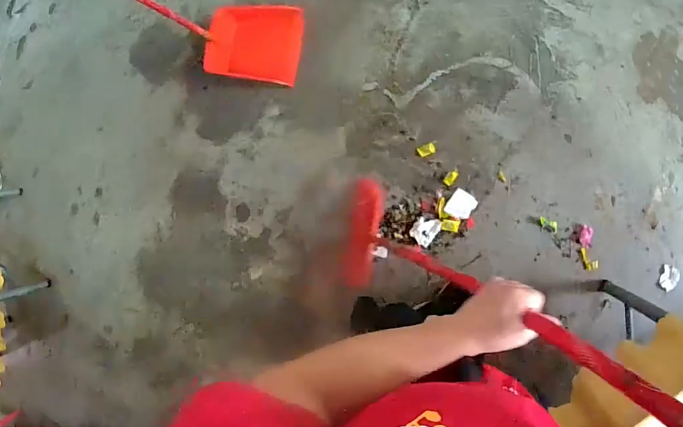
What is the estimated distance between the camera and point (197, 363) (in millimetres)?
1370

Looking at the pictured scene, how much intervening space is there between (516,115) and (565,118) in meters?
0.166

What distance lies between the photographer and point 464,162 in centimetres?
118.7

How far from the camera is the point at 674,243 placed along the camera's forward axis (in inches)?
39.80

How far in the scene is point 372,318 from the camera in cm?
127.1

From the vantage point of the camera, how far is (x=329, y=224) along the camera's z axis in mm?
1268

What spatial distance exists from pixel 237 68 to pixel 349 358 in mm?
1122

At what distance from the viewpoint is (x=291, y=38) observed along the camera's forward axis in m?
1.225

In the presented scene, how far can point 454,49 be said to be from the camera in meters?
1.157

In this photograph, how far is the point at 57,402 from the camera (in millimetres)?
1504

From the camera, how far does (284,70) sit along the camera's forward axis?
1.269m

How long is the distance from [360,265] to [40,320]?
1.585 meters

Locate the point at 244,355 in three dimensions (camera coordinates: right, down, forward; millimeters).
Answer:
(-339, 485, 1328)

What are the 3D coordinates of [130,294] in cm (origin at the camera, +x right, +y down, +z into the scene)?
(-82.8, 28.7, 142.6)

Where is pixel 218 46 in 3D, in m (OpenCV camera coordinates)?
(-0.385, -0.563, 1.221)
